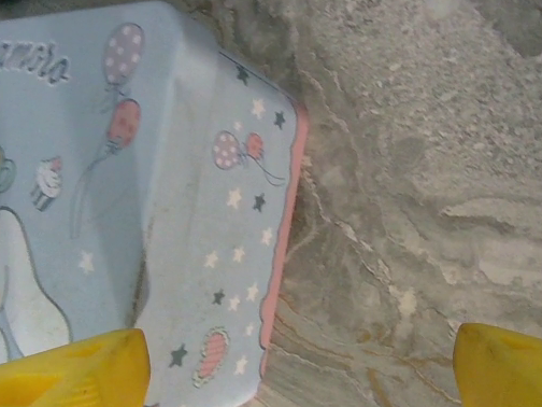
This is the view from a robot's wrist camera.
(1) From the camera's point of view, is the tin located at (113, 199) more than 78 mm away? Reply YES or NO.
Solution: YES
(2) From the camera's point of view, is the point at (399, 324) more than 290 mm away? Reply YES or NO.
Solution: NO
(3) From the camera's point of view, is the point at (182, 165) more than 90 mm away? Reply YES or NO.
Solution: YES
(4) From the camera's point of view, is the point at (176, 213) more than 69 mm away? Reply YES or NO.
Solution: YES
(5) From the camera's point of view, is the point at (441, 112) more than 70 mm away? Reply YES or NO.
Solution: YES
